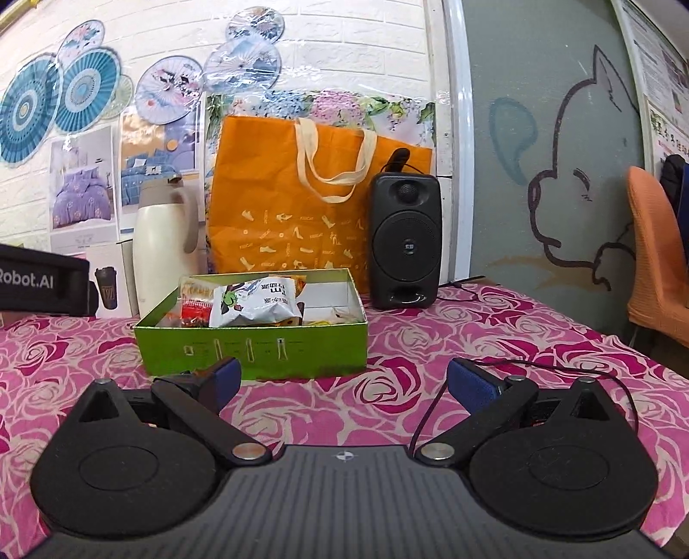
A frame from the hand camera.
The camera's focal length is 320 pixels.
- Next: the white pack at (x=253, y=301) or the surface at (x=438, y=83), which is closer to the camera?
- the white pack at (x=253, y=301)
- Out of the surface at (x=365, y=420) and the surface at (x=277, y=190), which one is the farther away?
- the surface at (x=277, y=190)
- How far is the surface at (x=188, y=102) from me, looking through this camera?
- 0.513 meters
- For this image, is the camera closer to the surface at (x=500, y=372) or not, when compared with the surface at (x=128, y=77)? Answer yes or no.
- yes
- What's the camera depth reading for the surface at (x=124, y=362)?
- 0.335 meters
